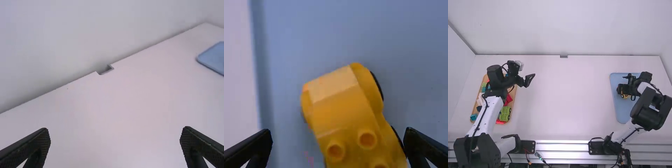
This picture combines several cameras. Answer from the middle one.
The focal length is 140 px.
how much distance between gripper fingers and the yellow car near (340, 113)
I'd put it at 23 mm.
